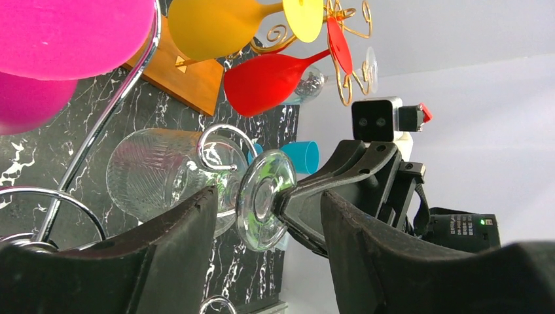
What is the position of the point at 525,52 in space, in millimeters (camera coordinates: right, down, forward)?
(631, -267, 696)

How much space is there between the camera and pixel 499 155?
68.0cm

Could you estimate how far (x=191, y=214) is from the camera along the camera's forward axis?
105 mm

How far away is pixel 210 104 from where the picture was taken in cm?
59.8

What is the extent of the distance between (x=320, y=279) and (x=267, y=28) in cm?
73.4

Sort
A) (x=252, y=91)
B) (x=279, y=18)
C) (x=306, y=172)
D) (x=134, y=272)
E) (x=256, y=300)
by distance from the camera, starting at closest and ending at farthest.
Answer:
(x=134, y=272) < (x=252, y=91) < (x=306, y=172) < (x=279, y=18) < (x=256, y=300)

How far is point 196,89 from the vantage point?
563 millimetres

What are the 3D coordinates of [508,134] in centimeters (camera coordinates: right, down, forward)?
(57.7, -6.2, 68.1)

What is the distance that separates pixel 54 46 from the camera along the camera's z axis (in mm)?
86

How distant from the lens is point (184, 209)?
108 millimetres

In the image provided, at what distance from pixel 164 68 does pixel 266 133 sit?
37.1 cm

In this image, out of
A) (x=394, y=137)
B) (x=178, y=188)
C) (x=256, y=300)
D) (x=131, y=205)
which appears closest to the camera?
(x=178, y=188)

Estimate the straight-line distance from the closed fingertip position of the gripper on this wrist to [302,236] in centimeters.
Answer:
6.2

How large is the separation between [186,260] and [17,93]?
0.134 metres

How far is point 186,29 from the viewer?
12.65 inches

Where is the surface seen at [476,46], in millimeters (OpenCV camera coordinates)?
(514, -287, 705)

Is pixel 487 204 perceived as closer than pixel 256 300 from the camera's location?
Yes

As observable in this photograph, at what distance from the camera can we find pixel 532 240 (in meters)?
0.610

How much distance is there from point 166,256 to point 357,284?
5.7cm

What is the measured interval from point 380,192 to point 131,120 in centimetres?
41.5

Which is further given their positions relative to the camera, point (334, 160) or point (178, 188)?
point (334, 160)

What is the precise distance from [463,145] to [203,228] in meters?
0.808

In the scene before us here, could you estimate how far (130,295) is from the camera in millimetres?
61

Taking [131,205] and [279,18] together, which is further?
[279,18]

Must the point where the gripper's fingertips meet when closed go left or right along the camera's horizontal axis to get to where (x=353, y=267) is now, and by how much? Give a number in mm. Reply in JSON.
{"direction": "right", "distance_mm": 28}

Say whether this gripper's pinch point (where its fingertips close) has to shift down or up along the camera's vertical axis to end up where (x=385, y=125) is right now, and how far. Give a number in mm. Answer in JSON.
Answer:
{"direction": "up", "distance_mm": 49}

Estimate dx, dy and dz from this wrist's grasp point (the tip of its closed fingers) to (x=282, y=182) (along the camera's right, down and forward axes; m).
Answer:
(0.008, -0.005, 0.014)
